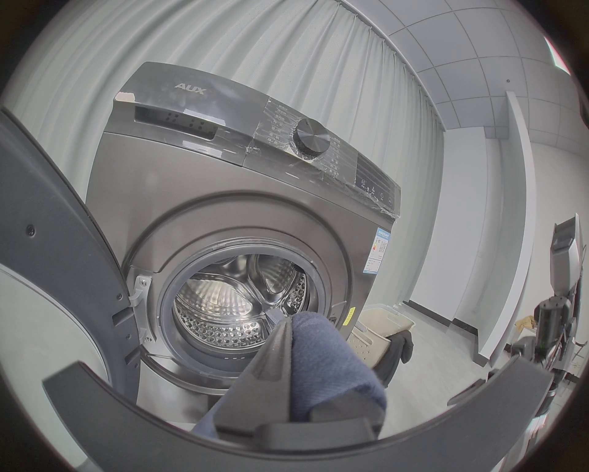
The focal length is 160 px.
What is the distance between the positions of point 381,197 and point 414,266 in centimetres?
206.6

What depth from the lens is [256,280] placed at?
1.847 ft

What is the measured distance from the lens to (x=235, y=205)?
0.214 metres

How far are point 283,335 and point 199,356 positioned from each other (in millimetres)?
338

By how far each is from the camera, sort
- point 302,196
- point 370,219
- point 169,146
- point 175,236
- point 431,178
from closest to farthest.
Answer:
1. point 169,146
2. point 175,236
3. point 302,196
4. point 370,219
5. point 431,178

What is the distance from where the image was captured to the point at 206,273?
47.9 centimetres

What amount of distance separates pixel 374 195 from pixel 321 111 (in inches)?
31.08

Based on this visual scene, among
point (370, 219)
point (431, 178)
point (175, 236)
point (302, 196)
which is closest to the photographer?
point (175, 236)

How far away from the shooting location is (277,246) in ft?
0.823

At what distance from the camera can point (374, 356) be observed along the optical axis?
0.503 meters

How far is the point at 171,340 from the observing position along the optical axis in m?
0.201

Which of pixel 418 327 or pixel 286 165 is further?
pixel 418 327

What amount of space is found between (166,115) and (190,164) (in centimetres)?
7.6

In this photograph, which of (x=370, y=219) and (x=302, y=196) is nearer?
(x=302, y=196)

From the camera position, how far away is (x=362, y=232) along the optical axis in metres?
0.320

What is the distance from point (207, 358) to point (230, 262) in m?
0.299

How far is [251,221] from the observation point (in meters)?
0.230

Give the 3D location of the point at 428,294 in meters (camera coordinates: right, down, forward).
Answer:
(1.899, 0.834, 1.753)

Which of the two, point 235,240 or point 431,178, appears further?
point 431,178

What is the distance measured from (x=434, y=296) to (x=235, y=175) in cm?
268.1

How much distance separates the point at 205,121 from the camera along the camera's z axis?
155 millimetres

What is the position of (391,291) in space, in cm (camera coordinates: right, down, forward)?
(110.7, 64.2, 159.3)

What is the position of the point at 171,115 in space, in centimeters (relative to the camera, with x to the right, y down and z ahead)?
(-15.1, -14.8, 13.7)
